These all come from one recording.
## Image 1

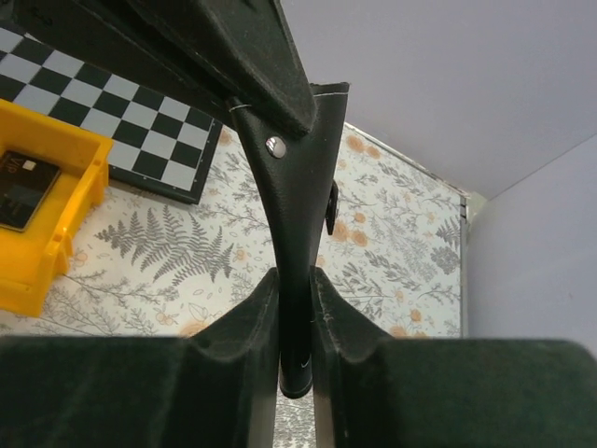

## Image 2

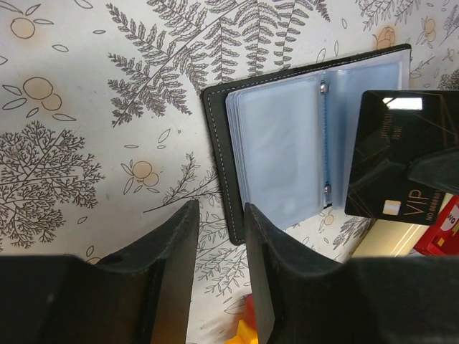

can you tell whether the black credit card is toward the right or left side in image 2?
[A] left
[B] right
B
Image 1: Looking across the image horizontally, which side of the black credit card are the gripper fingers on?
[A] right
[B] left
A
